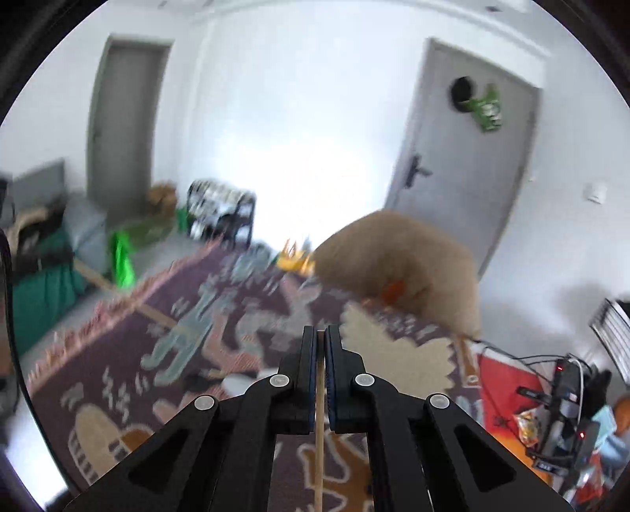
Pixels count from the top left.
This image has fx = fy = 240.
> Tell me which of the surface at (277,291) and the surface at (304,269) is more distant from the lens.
Comparing the surface at (277,291) with the surface at (304,269), the object at greater depth is the surface at (304,269).
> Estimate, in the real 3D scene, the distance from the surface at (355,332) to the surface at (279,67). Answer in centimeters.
The actual distance between the surface at (355,332) and the surface at (279,67) is close to 194 centimeters.
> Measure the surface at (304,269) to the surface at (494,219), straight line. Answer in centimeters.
As the crow flies, the surface at (304,269) to the surface at (494,219) is 134 centimeters.
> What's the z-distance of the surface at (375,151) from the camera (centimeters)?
The surface at (375,151) lies at roughly 145 centimeters from the camera.
